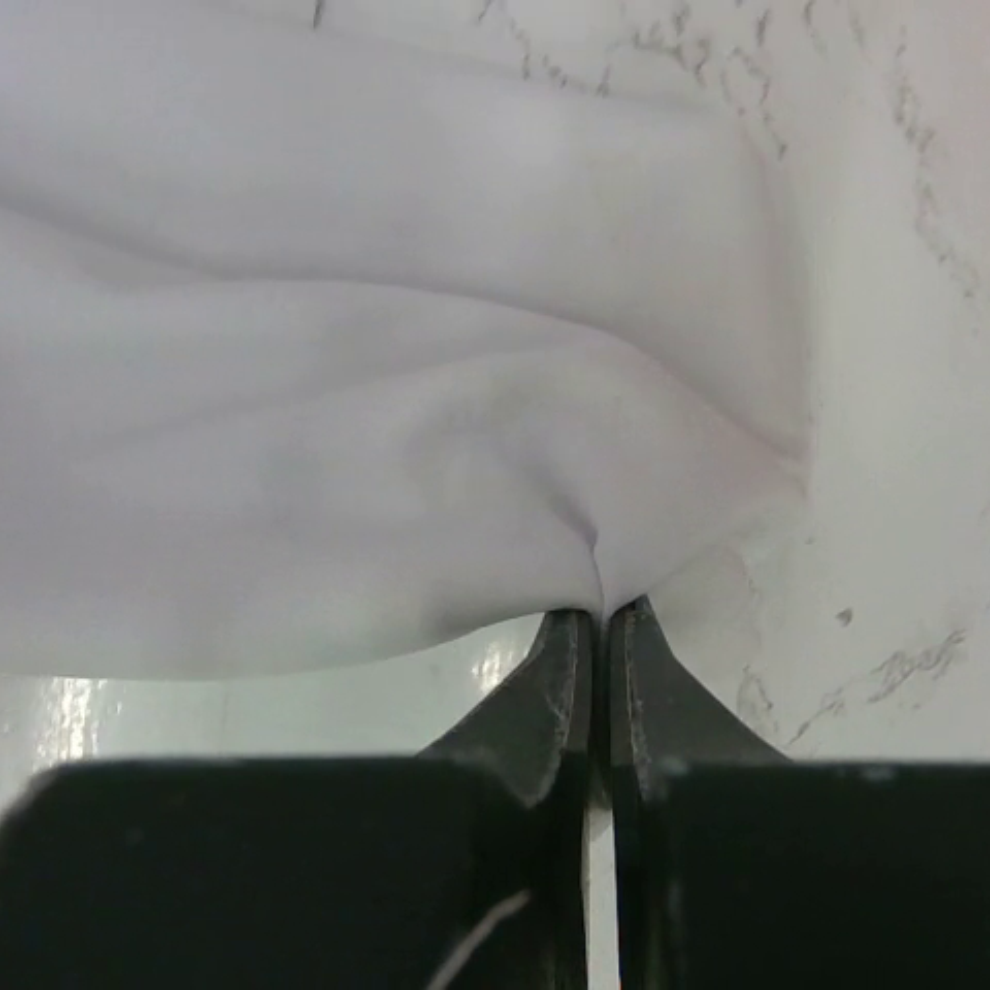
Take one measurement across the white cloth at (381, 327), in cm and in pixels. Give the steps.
True span ≈ 14.9 cm
Edges: (381, 46), (381, 656)
Span in pixels = 656 - 46 = 610 px
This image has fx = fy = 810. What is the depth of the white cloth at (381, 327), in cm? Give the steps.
Depth = focal length * true span / span in pixels = 810 * 14.9 / 610 = 19.8 cm
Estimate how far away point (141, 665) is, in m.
0.189
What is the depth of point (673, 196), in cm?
21.7
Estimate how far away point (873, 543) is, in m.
0.251
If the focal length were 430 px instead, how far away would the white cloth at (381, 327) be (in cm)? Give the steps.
Depth = focal length * true span / span in pixels = 430 * 14.9 / 610 = 10.5 cm
